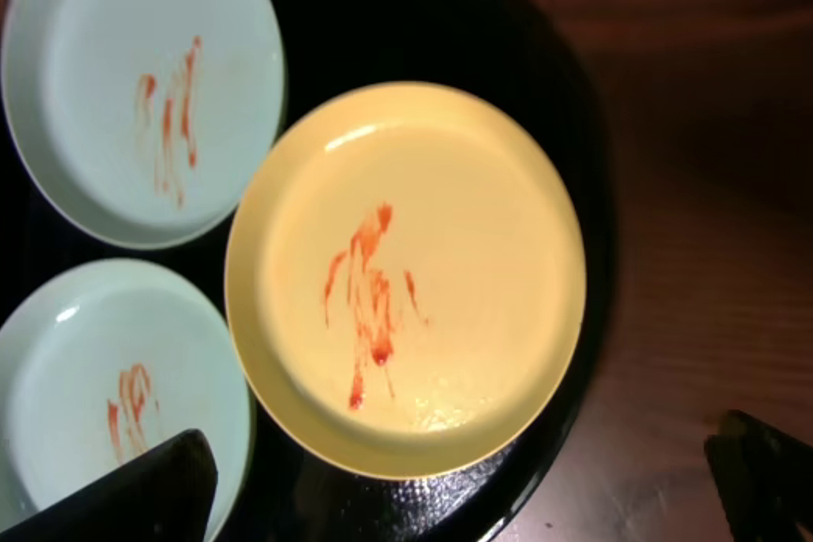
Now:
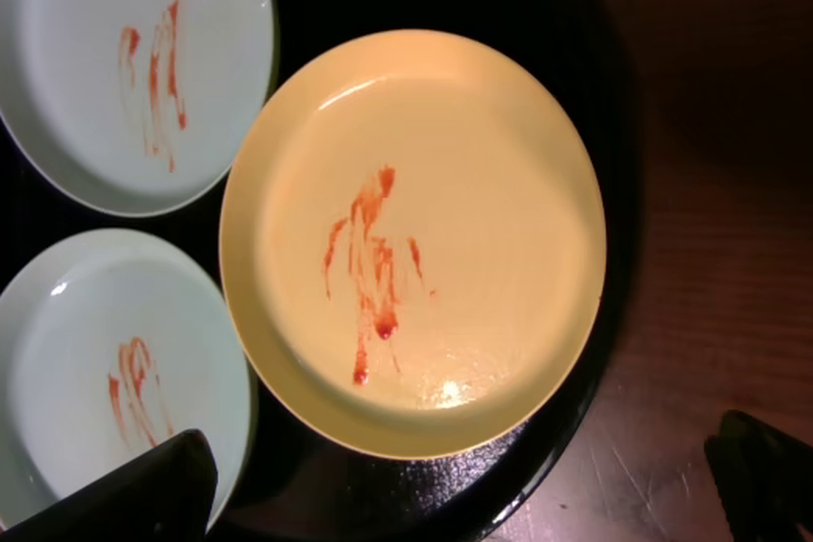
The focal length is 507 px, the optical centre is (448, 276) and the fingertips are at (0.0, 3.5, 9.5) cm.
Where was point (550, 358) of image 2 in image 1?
[535, 383]
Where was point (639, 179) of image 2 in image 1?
[615, 220]
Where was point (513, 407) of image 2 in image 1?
[501, 428]
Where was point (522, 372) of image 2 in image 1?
[509, 396]
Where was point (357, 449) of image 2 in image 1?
[353, 470]
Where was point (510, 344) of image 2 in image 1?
[498, 370]
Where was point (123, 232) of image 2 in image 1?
[131, 263]
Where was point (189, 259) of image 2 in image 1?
[194, 289]
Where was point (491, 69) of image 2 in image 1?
[482, 118]
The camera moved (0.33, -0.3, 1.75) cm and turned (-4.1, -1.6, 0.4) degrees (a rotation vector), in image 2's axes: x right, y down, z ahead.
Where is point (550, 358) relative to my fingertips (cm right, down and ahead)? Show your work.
Match in image 1: (535, 383)
Lens distortion: small
With the camera's turn undone = (535, 383) rotated by (4.1, 1.6, -0.4) degrees = (549, 345)
Shift in y = 345 - 358 = -13 px
Pixels from centre = 345 - 276 = 69 px
Depth = (focal length · move down - pixels from centre · move ahead) / shift = (507 · (-0.3) - 69 · 1.75) / (-13) = (-152.1 - 120.75) / (-13) = -272.85 / (-13) = 21.0 cm
Right of the camera = (x - centre x) · depth / focal length = (550 - 448) · 21.0 / 507 = 4.2 cm
Down from the camera = (y - centre y) · depth / focal length = (358 - 276) · 21.0 / 507 = 3.4 cm
Offset = (right, down, depth) - fingertips = (4.2, 3.4, 21.0) - (0.0, 3.5, 9.5) = (4.2, -0.1, 11.5) cm
Between the fingers? no
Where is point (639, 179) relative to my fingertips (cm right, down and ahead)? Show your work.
Match in image 1: (615, 220)
Lens distortion: small
With the camera's turn undone = (615, 220) rotated by (4.1, 1.6, -0.4) degrees = (632, 181)
Shift in x = 632 - 639 = -7 px, too small to triangulate
Depth ≈ 20.3 cm
Right of the camera = (x - centre x) · depth / focal length = (639 - 448) · 20.3 / 507 = 7.6 cm
Down from the camera = (y - centre y) · depth / focal length = (179 - 276) · 20.3 / 507 = -3.9 cm
Offset = (right, down, depth) - fingertips = (7.6, -3.9, 20.3) - (0.0, 3.5, 9.5) = (7.6, -7.4, 10.8) cm
Between the fingers? no
